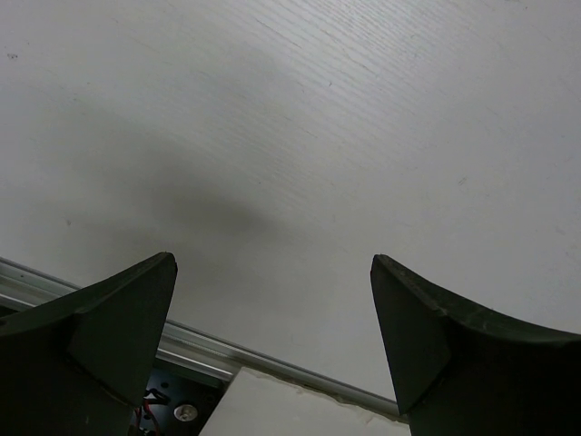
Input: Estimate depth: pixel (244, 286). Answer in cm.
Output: Around 27.6 centimetres.
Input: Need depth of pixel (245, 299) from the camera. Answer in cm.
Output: Roughly 28.0 centimetres.
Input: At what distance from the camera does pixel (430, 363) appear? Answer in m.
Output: 0.087 metres from the camera.
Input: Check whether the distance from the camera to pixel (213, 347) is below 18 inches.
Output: Yes.
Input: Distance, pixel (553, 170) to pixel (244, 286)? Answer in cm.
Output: Close to 24.8 centimetres.
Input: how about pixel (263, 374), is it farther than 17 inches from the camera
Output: No.
